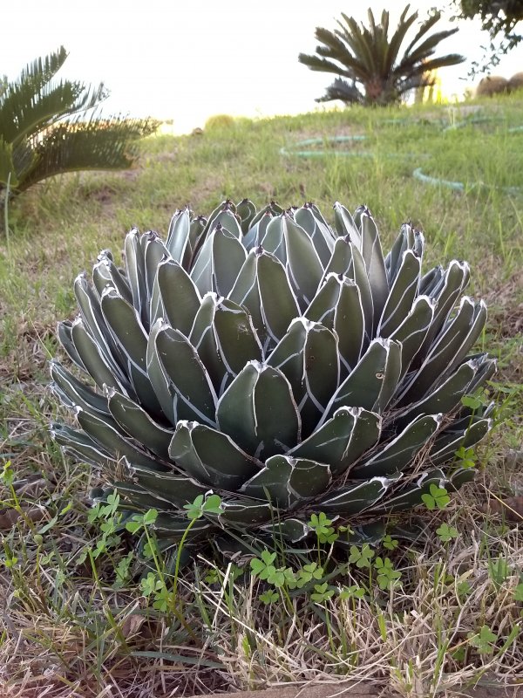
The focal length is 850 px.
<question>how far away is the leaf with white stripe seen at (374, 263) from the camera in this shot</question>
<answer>Looks like 101.0 centimetres.</answer>
